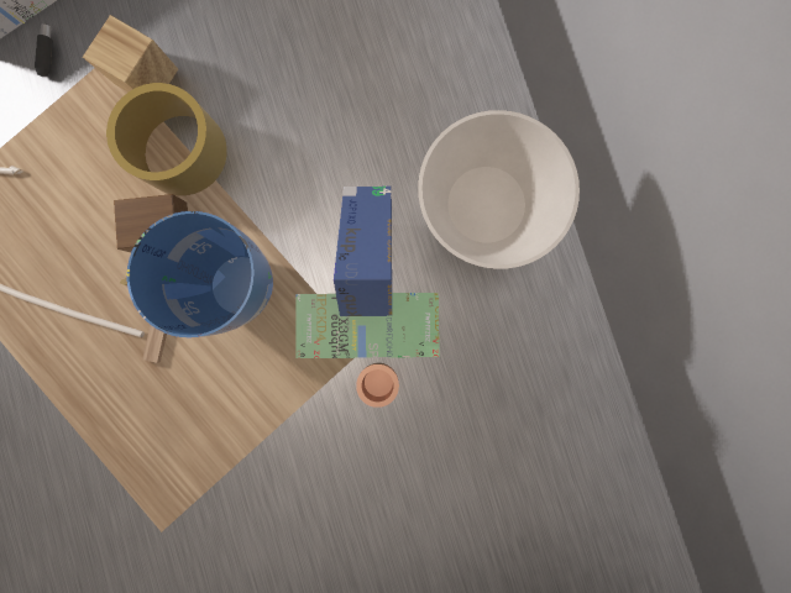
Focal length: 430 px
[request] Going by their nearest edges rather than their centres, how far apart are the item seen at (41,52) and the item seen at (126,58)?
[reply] ~6.6cm
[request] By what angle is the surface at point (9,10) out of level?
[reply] ~90 degrees
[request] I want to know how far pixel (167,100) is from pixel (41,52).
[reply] ~15.3cm
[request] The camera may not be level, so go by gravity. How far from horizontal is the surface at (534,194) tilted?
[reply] ~60 degrees
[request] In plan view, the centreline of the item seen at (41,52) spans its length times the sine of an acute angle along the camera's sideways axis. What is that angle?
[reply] ~4 degrees
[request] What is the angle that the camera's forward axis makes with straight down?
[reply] ~3 degrees
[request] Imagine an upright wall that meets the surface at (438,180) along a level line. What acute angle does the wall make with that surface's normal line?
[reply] ~61 degrees
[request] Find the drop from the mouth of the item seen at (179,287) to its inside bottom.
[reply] ~10.6cm
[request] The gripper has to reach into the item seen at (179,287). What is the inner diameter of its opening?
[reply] ~9.2cm
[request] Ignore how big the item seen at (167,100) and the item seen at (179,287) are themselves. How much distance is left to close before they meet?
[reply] ~6.1cm
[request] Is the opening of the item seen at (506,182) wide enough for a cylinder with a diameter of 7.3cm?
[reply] yep
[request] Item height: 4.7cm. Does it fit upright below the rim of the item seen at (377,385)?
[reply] nope
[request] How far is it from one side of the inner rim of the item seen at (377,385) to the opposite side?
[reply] ~3.0cm
